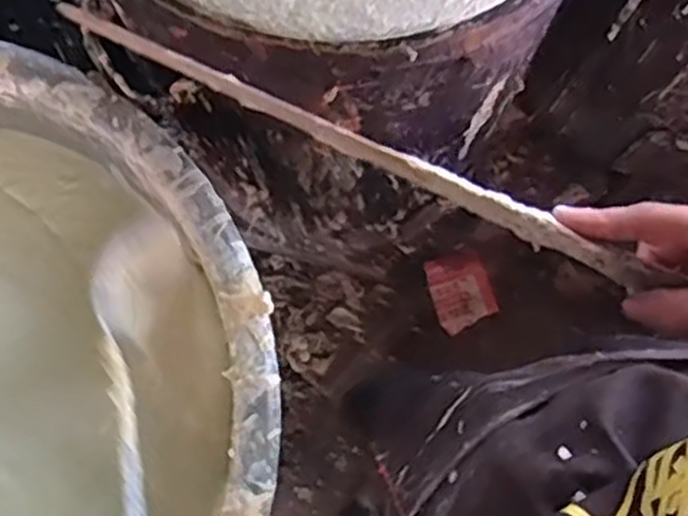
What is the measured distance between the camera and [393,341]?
4.415 feet

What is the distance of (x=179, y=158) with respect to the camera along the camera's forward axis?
0.59m

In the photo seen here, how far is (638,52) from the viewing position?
32.39 inches

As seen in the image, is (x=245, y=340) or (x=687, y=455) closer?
(x=687, y=455)

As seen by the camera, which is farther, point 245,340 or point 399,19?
point 245,340

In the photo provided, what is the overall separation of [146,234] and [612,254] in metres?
0.37

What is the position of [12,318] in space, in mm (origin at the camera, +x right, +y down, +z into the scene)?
(-274, 50, 659)

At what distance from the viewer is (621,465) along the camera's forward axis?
0.31 meters

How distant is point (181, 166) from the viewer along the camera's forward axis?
1.927 feet

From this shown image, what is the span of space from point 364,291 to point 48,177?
0.54 m

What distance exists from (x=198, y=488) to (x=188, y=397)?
2.88 inches

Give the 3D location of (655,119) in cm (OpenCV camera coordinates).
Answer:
(36.2, -16.1, 92.5)

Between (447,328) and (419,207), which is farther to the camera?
(447,328)

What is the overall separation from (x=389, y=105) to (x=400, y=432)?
0.23m

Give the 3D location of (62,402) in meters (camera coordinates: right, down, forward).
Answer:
(-0.227, 0.116, 0.644)

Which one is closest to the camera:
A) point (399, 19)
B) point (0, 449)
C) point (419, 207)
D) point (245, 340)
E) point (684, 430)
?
point (684, 430)

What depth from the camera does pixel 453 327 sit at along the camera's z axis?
132.5cm

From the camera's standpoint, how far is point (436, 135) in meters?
0.67

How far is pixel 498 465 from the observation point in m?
0.35

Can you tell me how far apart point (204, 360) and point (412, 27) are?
0.32 metres

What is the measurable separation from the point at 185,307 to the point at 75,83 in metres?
0.19

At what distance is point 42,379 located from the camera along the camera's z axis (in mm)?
646

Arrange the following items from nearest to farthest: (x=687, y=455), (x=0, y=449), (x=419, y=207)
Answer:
(x=687, y=455), (x=0, y=449), (x=419, y=207)
